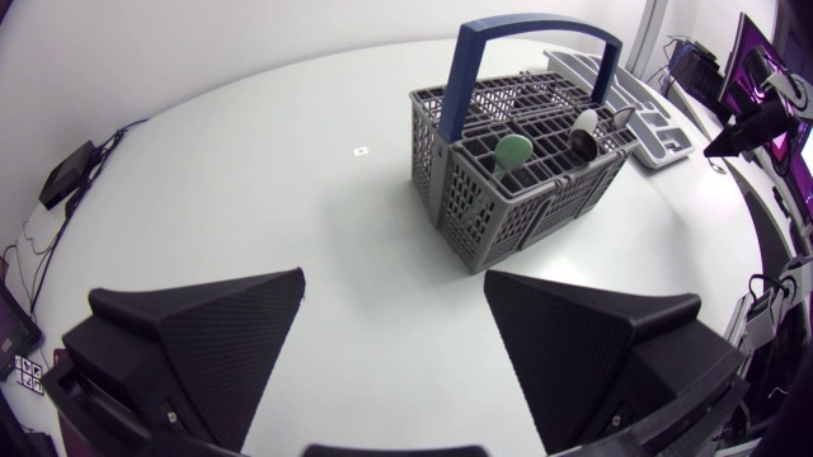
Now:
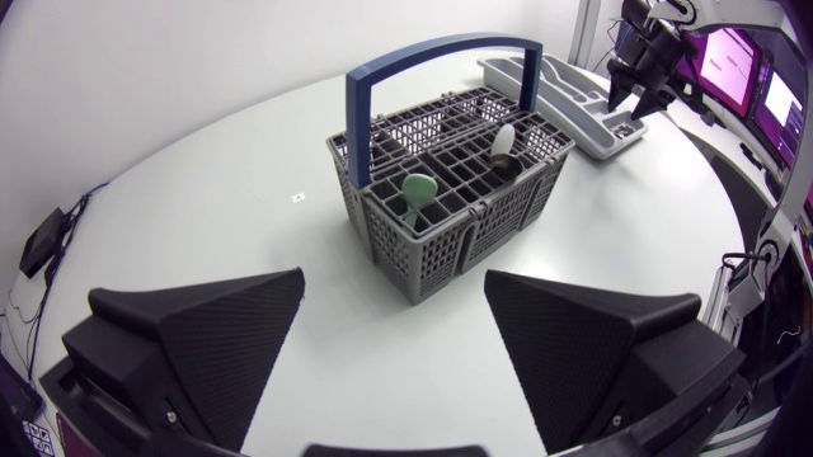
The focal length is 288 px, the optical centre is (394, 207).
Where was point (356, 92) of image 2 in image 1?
[471, 43]
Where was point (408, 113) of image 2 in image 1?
[490, 82]
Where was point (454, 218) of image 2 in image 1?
[543, 186]
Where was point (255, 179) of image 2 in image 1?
[313, 129]
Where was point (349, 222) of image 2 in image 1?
[412, 183]
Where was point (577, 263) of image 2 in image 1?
[623, 261]
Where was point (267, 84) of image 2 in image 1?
[329, 40]
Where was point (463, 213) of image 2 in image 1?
[550, 183]
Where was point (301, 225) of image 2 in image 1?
[361, 179]
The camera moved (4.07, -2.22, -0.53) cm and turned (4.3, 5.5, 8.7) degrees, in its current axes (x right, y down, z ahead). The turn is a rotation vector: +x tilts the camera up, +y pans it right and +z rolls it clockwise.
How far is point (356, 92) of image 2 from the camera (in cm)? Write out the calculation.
Match in image 1: (471, 43)
Lens distortion: too large to triangulate
Depth: about 16.5 cm
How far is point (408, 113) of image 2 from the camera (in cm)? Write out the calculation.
Match in image 1: (490, 82)
Lens distortion: too large to triangulate
Depth: about 29.6 cm
